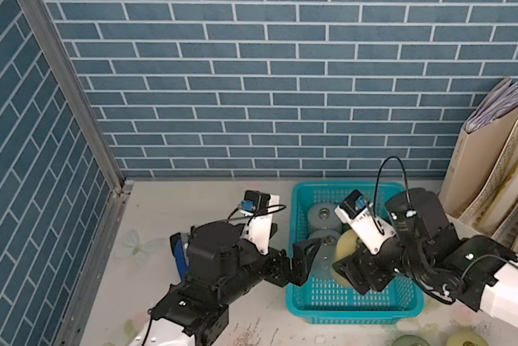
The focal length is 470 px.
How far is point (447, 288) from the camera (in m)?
0.56
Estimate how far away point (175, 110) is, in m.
1.11
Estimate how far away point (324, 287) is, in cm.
103.5
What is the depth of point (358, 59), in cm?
100.4
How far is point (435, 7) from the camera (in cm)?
92.5
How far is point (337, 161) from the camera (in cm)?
123.4
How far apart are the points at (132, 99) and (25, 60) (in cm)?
22.7
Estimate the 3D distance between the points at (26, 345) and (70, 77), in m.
0.56
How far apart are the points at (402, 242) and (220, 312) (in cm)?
25.8
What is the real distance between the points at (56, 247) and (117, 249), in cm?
13.1
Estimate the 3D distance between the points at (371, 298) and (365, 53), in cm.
52.5
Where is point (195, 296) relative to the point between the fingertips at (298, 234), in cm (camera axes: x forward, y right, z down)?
-16.4, -13.1, 8.0
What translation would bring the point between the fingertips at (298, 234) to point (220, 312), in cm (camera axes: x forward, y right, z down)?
-17.9, -9.4, 9.8
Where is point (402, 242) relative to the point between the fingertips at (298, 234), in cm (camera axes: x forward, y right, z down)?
-17.6, 14.7, 0.6
